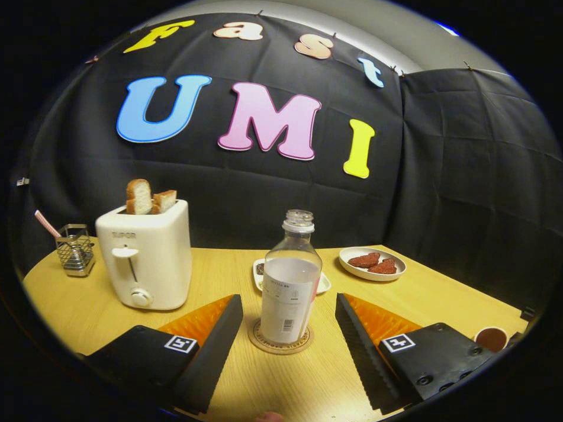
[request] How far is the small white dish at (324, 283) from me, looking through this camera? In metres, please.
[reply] The depth is 0.381 m.
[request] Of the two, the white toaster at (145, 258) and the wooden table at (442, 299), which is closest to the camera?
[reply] The nearer one is the white toaster.
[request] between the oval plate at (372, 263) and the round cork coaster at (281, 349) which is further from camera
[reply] I'd go with the oval plate.
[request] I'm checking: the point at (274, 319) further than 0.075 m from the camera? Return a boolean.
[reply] true
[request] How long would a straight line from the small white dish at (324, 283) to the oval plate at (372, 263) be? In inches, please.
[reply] Best guess: 8.0 in.
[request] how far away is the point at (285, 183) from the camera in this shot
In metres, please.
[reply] I'd say 0.659 m.
